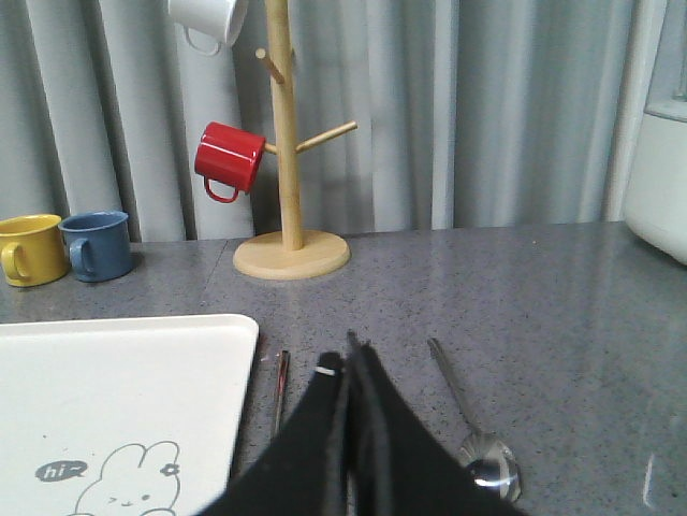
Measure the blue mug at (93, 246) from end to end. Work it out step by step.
Actual span ≈ 6.8 cm
Edge pixels: (68, 249), (129, 243)
Apparent span = sqrt((129 - 68)^2 + (249 - 243)^2) = 61 px
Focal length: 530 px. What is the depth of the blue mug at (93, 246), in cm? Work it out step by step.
Depth = focal length * actual span / apparent span = 530 * 6.8 / 61 = 59.1 cm
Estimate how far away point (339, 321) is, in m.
0.520
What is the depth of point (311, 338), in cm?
49.3
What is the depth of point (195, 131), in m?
0.714
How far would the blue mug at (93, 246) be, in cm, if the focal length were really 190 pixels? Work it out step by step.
Depth = focal length * actual span / apparent span = 190 * 6.8 / 61 = 21.2 cm
